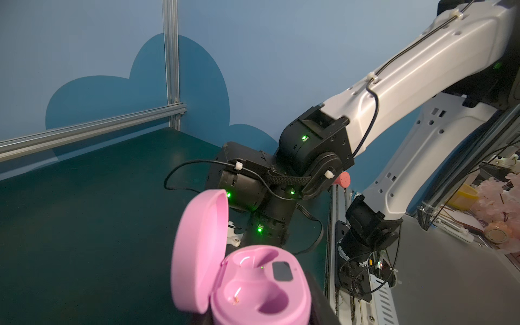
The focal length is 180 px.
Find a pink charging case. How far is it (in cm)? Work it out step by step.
Pixel: (253, 287)
Edges: (172, 257), (295, 257)
Span in pixels = 295 − 172 = 123 px
Real span ≈ 5.2 cm
Depth = focal length × real span ÷ span in pixels = 180 × 5.2 ÷ 123 = 7.6 cm
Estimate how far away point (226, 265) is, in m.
0.081
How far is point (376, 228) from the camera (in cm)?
34.7
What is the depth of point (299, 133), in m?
0.221
